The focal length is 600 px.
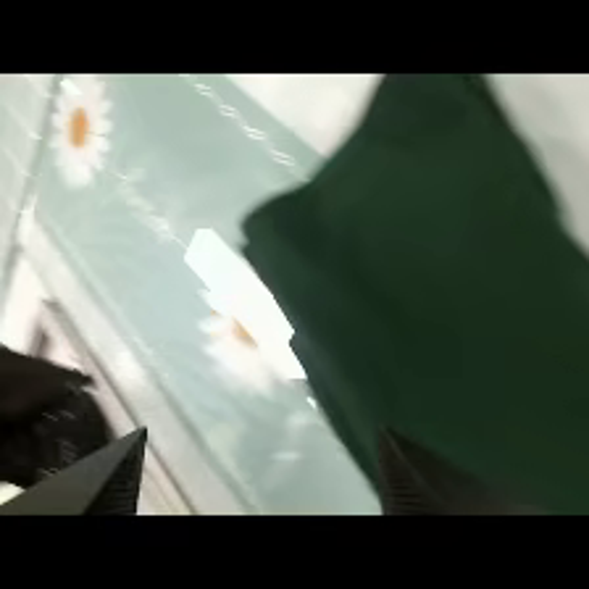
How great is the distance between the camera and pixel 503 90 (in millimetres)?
298

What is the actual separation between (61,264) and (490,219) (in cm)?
48.8

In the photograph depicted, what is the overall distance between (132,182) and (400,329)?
304 millimetres

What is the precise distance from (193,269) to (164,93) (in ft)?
0.473

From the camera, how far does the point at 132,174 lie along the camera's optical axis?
1.775 ft

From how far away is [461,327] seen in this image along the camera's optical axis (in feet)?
1.067

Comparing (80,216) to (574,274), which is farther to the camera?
(80,216)

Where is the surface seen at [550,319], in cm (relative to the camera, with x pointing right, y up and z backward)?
(14.4, 0.4, -29.5)

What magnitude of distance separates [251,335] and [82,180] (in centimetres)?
26.9

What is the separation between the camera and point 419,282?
1.114 ft

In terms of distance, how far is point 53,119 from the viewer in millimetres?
623

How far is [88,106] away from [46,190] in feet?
0.420

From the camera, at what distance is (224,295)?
478 mm

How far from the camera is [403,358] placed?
0.354 m

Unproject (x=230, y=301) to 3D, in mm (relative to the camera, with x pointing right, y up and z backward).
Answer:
(-20, 21, -474)

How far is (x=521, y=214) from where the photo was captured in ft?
0.978

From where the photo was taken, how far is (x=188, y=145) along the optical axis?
0.480 metres

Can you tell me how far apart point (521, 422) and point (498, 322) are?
53 mm

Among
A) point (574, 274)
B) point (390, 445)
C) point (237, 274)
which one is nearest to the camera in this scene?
point (390, 445)

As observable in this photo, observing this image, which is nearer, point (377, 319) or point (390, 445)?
point (390, 445)

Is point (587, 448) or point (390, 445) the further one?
point (587, 448)

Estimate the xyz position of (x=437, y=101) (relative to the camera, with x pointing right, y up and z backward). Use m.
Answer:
(0.096, 0.120, -0.320)

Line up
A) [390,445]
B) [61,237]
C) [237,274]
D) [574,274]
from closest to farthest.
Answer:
[390,445] < [574,274] < [237,274] < [61,237]
